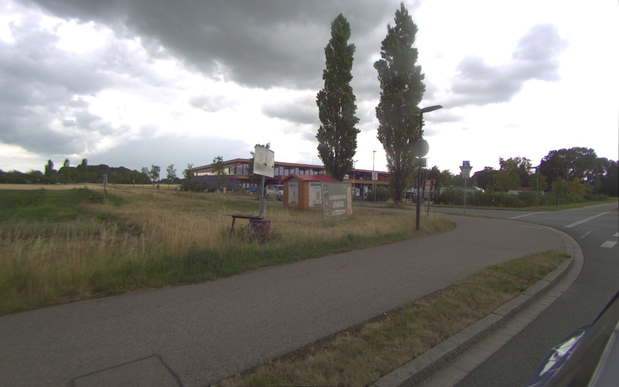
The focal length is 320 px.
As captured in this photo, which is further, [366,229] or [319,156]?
[319,156]

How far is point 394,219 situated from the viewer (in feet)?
49.6

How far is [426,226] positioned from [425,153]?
2.39m

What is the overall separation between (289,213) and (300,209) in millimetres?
1591

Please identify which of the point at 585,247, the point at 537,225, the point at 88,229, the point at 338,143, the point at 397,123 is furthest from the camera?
the point at 338,143

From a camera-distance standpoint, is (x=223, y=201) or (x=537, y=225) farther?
(x=223, y=201)

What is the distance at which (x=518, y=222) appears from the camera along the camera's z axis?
48.3ft

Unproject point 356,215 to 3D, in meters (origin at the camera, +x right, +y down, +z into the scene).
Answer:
(2.62, 1.30, 16.58)

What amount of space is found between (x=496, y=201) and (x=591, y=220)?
1664 centimetres

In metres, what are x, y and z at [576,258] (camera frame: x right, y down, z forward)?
(5.86, 1.43, 6.91)

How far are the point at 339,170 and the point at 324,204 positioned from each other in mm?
16253

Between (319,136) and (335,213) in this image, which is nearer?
(335,213)

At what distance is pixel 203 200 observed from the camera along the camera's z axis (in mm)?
31642

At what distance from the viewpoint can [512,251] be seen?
7.61 metres

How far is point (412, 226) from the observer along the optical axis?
1082cm

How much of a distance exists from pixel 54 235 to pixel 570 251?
52.4ft

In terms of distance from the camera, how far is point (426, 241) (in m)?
9.07

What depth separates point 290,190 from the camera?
75.5 ft

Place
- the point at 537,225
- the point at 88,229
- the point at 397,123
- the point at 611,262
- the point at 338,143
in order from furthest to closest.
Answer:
1. the point at 338,143
2. the point at 397,123
3. the point at 537,225
4. the point at 88,229
5. the point at 611,262

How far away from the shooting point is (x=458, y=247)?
805cm

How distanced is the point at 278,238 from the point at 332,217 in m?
5.75

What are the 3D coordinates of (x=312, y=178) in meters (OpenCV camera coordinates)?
(0.48, -0.72, 21.92)

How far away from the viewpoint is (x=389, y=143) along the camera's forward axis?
2406 cm
